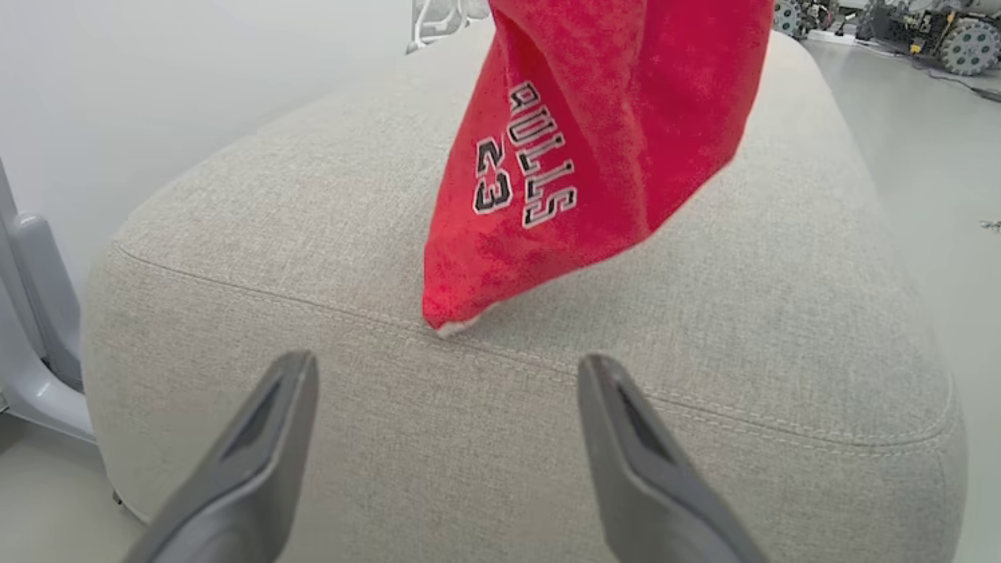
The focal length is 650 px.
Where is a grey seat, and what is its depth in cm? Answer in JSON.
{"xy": [510, 479], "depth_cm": 34.1}
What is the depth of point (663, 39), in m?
0.26
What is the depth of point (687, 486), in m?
0.08
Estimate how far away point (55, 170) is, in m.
0.65
